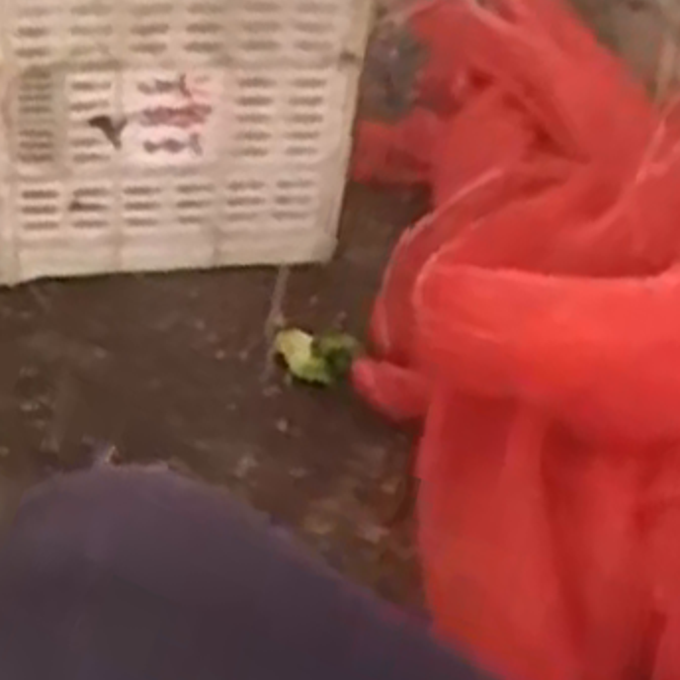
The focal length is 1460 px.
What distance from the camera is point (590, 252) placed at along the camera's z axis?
110.9cm

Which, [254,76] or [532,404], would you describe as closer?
[532,404]

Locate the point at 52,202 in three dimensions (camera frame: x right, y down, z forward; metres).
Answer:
(-0.210, -0.101, 1.070)

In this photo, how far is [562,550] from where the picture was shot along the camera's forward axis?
83.6 cm

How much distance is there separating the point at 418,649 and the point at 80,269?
721mm

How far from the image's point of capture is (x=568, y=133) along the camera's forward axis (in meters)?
1.284

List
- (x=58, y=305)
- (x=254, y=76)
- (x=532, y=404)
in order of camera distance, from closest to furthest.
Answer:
(x=532, y=404), (x=254, y=76), (x=58, y=305)

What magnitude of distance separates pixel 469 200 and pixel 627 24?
29.2 centimetres

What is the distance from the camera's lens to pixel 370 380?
3.401 feet

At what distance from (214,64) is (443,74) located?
0.367 metres

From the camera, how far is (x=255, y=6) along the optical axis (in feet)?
3.192

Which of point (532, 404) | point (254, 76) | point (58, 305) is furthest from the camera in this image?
point (58, 305)

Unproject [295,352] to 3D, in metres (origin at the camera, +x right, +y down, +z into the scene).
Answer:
(-0.033, 0.009, 1.097)

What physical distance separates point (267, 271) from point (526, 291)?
12.50 inches

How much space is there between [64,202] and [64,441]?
0.579 feet

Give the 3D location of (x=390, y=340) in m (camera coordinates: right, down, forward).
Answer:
(0.036, 0.000, 1.036)

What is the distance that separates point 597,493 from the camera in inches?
33.64

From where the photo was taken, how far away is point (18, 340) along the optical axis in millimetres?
1084

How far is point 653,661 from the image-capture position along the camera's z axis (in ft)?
2.622

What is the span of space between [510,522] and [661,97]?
0.521 meters

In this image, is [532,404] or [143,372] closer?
[532,404]

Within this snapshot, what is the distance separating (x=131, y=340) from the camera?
1123 mm
